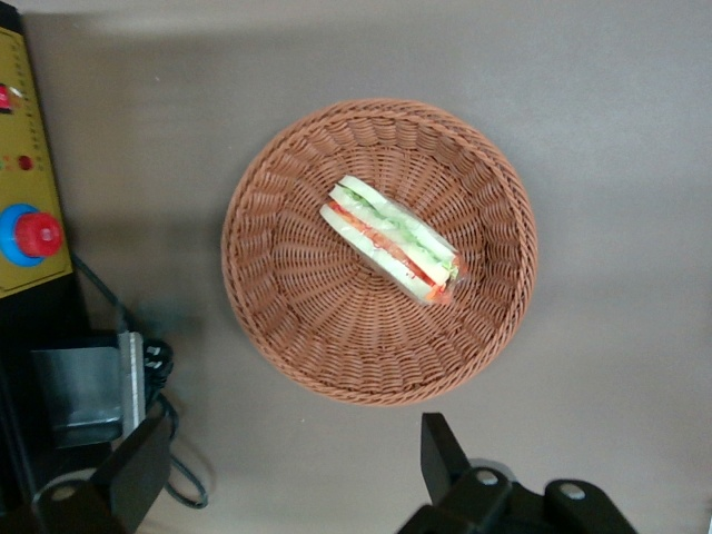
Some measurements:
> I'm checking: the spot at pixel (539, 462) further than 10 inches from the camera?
yes
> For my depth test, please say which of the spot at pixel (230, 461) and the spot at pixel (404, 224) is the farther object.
The spot at pixel (230, 461) is the more distant one.
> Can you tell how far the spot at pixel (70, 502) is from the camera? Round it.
4 inches or so.
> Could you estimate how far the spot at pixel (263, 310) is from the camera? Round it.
About 17 inches from the camera.
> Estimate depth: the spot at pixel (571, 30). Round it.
Depth: 16 inches.
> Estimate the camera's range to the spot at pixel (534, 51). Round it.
16 inches.
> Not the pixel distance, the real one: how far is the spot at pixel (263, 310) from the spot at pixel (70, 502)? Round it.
My estimate is 14 inches.
